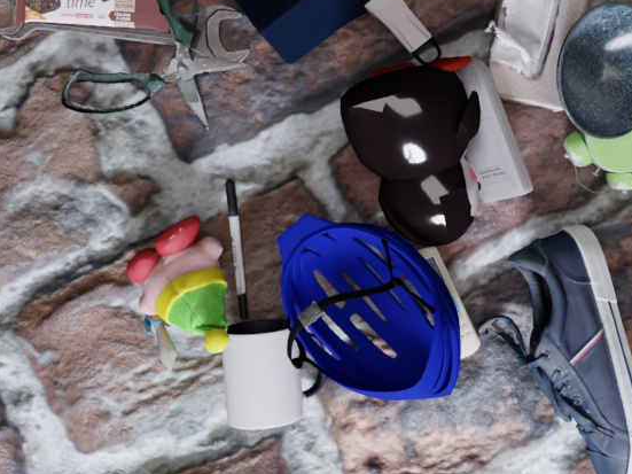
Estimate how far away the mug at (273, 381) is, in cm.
110.3
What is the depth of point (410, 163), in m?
0.99
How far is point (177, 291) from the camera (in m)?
1.03
